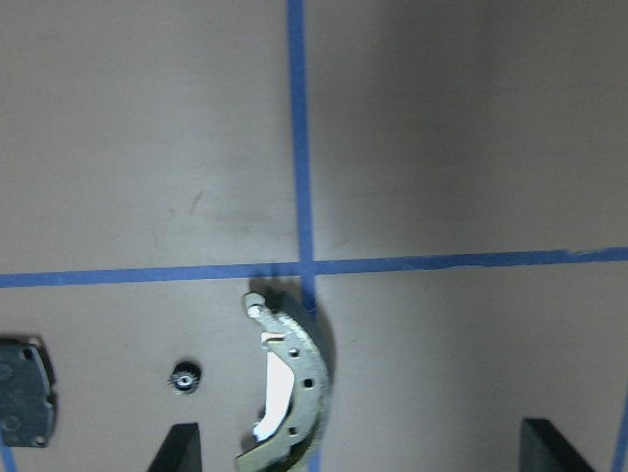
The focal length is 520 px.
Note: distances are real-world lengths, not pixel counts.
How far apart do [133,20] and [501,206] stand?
0.25m

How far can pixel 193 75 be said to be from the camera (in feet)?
1.04

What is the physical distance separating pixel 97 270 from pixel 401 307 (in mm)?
212

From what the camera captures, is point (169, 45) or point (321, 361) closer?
point (169, 45)

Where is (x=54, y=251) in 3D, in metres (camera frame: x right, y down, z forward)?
(-0.175, 0.010, 0.354)

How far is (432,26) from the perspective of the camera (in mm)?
306

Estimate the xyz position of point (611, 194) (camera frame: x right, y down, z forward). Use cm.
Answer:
(19.3, -2.7, 33.8)

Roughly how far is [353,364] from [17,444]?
26.4 centimetres

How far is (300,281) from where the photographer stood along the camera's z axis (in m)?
0.36

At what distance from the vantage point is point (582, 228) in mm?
346

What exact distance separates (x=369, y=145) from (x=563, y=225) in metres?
0.14

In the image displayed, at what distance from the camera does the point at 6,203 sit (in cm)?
34.4

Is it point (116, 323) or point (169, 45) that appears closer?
point (169, 45)

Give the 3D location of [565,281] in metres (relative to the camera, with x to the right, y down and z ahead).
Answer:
(0.173, 0.031, 0.359)

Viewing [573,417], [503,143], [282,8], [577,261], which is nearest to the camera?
[282,8]

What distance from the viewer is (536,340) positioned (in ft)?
1.23

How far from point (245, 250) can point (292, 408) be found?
0.12 meters

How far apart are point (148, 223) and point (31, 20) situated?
0.14 meters

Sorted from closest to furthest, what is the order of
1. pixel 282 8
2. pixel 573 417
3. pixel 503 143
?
pixel 282 8 < pixel 503 143 < pixel 573 417

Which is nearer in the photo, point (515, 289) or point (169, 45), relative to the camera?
point (169, 45)

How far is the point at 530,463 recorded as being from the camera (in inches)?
5.39

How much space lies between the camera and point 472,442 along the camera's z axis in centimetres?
40.4

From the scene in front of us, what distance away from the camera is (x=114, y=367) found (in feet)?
1.26
